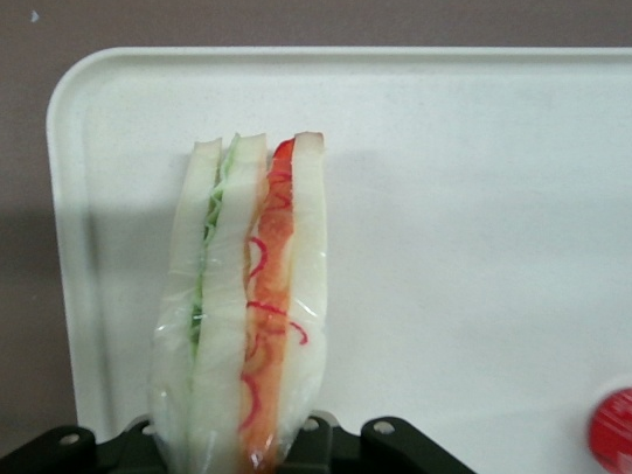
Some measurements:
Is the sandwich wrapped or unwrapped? It is wrapped in clear plastic.
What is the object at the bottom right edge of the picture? A round red object, partly cut off
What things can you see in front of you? I can see a wrapped sandwich, a white tray, a round red object, a brown surface and my black gripper.
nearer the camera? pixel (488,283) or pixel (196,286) pixel (196,286)
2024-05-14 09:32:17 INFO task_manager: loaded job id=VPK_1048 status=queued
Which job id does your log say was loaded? The log says job VPK_1048 was loaded.
